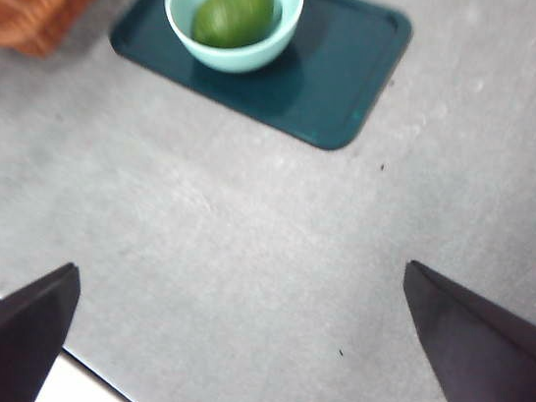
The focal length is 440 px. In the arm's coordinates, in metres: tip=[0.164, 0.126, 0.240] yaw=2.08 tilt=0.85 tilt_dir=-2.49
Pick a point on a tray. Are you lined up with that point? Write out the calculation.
Tray: at (351, 64)
Where the gripper would land if lowered vertically: (287, 348)
Gap right in the image: about 0.070 m
Gap up in the image: about 0.245 m
Image right, in the arm's axes = (cos(yaw), sin(yaw)) = (cos(2.08), sin(2.08)) = (-0.487, 0.873)
Image up, in the arm's axes = (-sin(yaw), cos(yaw)) = (-0.873, -0.487)
Move = gap right * image right + gap up * image up = 0.070 * (-0.487, 0.873) + 0.245 * (-0.873, -0.487) = (-0.248, -0.058) m
Goal = tip + move = (0.164, 0.126) + (-0.248, -0.058) = (-0.084, 0.068) m
Length of the move = sqrt((-0.248)^2 + (-0.058)^2) = 0.255 m
Lined up (within 0.02 m)? 0.255 >= 0.02, so no
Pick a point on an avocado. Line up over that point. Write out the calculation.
Avocado: at (234, 15)
Where the gripper would land if lowered vertically: (287, 348)
Gap right in the image: about -0.032 m
Gap up in the image: about 0.261 m
Image right, in the arm's axes = (cos(yaw), sin(yaw)) = (cos(2.08), sin(2.08)) = (-0.487, 0.873)
Image up, in the arm's axes = (-sin(yaw), cos(yaw)) = (-0.873, -0.487)
Move = gap right * image right + gap up * image up = -0.032 * (-0.487, 0.873) + 0.261 * (-0.873, -0.487) = (-0.212, -0.155) m
Goal = tip + move = (0.164, 0.126) + (-0.212, -0.155) = (-0.048, -0.029) m
Length of the move = sqrt((-0.212)^2 + (-0.155)^2) = 0.263 m
Lined up to begin with (within 0.02 m)? 0.263 >= 0.02, so no
